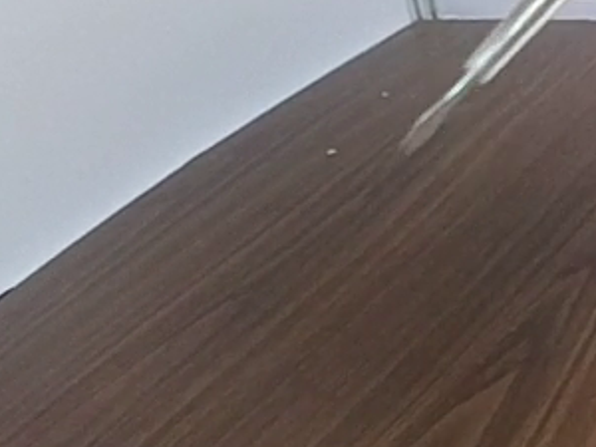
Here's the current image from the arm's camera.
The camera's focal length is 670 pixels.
> how far between the point at (416, 392) and the point at (213, 273)
Measure in mm. Number only.
197
> Guess how far the point at (213, 273) is from the lens. Measure in mm. Number only.
455
> Say the depth of the point at (126, 138). Measure in mm. Number only.
641
> What's the camera's distance to the point at (20, 223) (mm)? Number only.
582
> Depth estimate for the point at (289, 10), please. Measure in mm. Number only.
740
